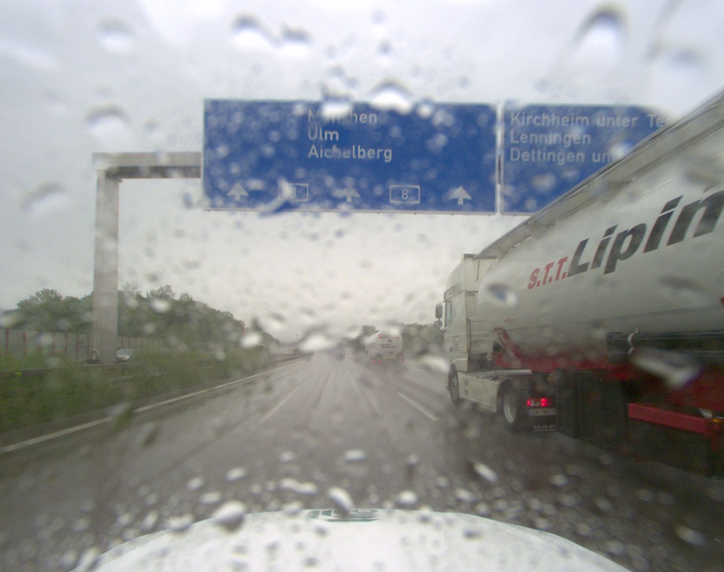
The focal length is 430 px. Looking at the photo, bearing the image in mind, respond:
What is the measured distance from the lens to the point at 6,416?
7.48 metres

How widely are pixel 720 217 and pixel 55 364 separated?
528 inches

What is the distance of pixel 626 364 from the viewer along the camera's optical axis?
18.2 ft

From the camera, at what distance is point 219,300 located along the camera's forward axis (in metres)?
35.0

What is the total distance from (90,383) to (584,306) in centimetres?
1160

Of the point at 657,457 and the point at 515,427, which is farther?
the point at 515,427

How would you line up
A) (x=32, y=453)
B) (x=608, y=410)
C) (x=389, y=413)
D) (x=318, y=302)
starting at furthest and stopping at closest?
(x=389, y=413)
(x=318, y=302)
(x=32, y=453)
(x=608, y=410)

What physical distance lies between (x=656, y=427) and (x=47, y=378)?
460 inches

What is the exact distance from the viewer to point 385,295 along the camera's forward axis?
15.2 meters

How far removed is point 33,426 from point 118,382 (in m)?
3.76

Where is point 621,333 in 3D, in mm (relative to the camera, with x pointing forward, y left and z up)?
(5152, -2984, -575)

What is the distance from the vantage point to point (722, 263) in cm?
368

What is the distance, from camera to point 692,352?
12.7ft

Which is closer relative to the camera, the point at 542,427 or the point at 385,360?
the point at 542,427

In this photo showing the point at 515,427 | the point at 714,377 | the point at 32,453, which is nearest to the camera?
the point at 714,377

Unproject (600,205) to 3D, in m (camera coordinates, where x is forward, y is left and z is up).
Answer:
(5.90, -3.01, 0.97)

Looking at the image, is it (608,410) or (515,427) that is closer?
(608,410)

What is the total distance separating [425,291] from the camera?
15273 mm

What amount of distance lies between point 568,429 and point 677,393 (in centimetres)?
189

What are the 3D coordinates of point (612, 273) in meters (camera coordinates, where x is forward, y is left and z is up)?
(4.99, -2.74, 0.10)

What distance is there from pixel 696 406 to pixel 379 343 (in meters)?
32.3

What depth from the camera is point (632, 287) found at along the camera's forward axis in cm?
470

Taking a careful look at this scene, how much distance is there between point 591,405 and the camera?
619cm
